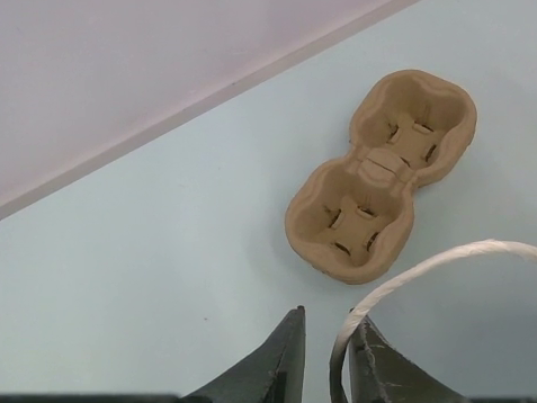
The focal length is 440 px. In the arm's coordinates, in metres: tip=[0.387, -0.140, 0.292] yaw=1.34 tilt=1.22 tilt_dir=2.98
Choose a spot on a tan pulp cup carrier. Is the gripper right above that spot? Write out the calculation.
Tan pulp cup carrier: pixel (350, 217)
Spot straight below the gripper: (387, 376)
Gap right in the picture ≈ -0.026 m
Gap up in the picture ≈ 0.150 m
Picture right, in the arm's axes = (cos(yaw), sin(yaw)) = (cos(1.34), sin(1.34)) = (0.229, 0.973)
Picture up, in the arm's axes = (-sin(yaw), cos(yaw)) = (-0.973, 0.229)
Move = gap right * picture right + gap up * picture up = -0.026 * (0.229, 0.973) + 0.150 * (-0.973, 0.229) = (-0.152, 0.009) m
New position = tip + move = (0.387, -0.140) + (-0.152, 0.009) = (0.235, -0.131) m
Length of the move = sqrt((-0.152)^2 + 0.009^2) = 0.152 m
Lined up (within 0.02 m)? 0.152 >= 0.02, so no
